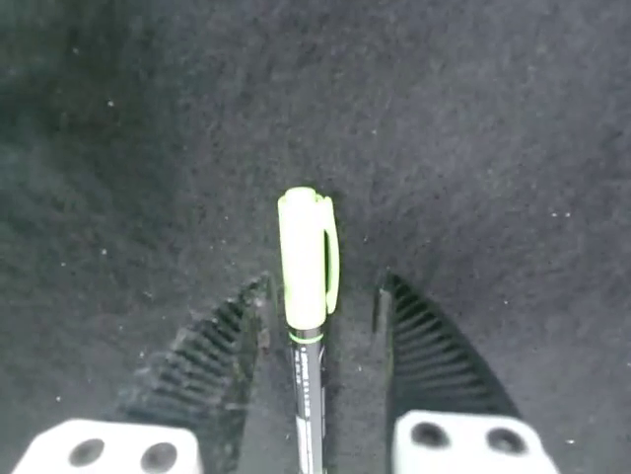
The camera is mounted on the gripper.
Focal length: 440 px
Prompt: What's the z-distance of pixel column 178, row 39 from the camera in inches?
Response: Approximately 4.6 in.

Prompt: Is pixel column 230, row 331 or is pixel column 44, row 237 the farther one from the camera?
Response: That's pixel column 44, row 237.

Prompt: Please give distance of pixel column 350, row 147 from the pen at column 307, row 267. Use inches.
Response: I get 1.5 in.

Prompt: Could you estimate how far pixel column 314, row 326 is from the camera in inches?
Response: Pixel column 314, row 326 sits about 5.6 in away.

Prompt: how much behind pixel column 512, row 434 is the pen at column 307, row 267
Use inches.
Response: The gap is 2.2 in.

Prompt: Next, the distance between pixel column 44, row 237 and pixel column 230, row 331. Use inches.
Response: Around 3.1 in.

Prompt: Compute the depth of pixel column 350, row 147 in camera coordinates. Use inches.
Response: Its depth is about 5.0 in.

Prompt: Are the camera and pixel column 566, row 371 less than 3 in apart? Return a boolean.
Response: False

